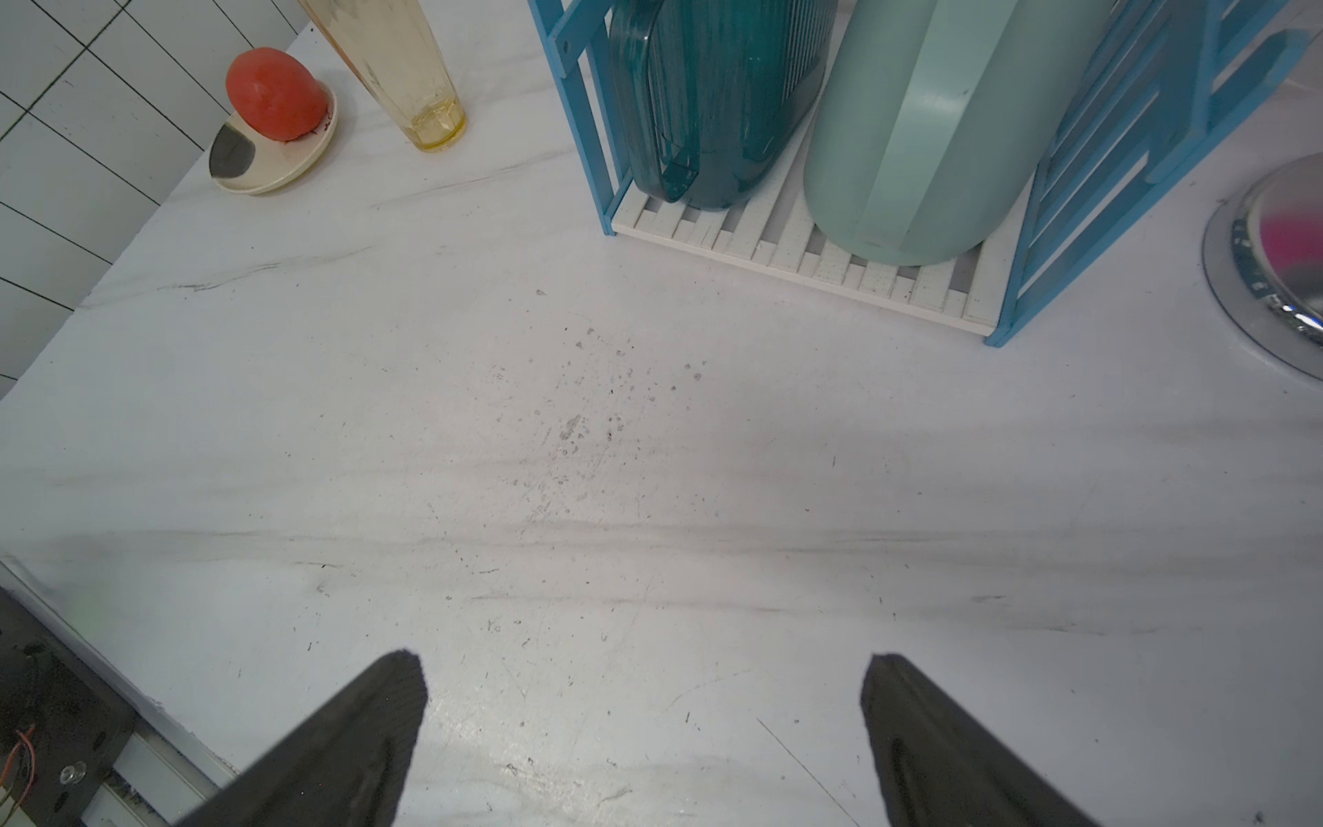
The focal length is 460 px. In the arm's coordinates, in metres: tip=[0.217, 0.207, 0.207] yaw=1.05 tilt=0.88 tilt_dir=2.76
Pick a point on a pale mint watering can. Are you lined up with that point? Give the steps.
Pale mint watering can: pixel (953, 81)
Spot straight below the gripper: (703, 647)
Gap right in the image: about 0.114 m
Gap up in the image: about 0.192 m
Image right, in the arm's axes = (cos(yaw), sin(yaw)) = (cos(1.05), sin(1.05)) = (0.498, 0.867)
Image up, in the arm's axes = (-sin(yaw), cos(yaw)) = (-0.867, 0.498)
Move = gap right * image right + gap up * image up = 0.114 * (0.498, 0.867) + 0.192 * (-0.867, 0.498) = (-0.110, 0.194) m
Goal = tip + move = (0.217, 0.207) + (-0.110, 0.194) = (0.107, 0.401) m
Length of the move = sqrt((-0.110)^2 + 0.194^2) = 0.223 m
Lined up (within 0.02 m)? 0.223 >= 0.02, so no
